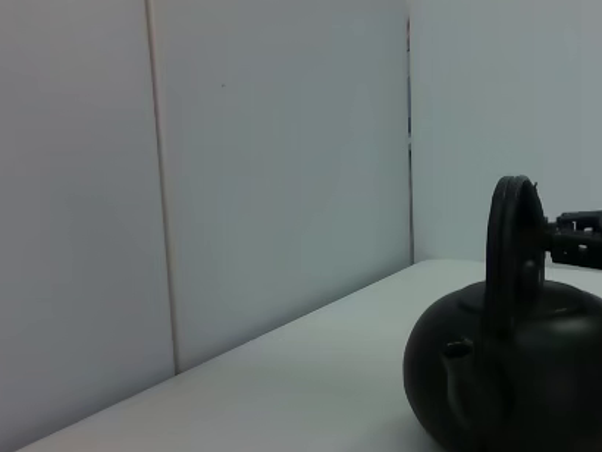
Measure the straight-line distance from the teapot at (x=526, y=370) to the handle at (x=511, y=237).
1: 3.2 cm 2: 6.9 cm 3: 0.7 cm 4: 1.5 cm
2
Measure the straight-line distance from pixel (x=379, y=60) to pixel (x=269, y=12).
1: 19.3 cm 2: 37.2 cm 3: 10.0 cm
1
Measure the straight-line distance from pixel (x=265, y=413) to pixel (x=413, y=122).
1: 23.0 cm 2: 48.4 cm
2
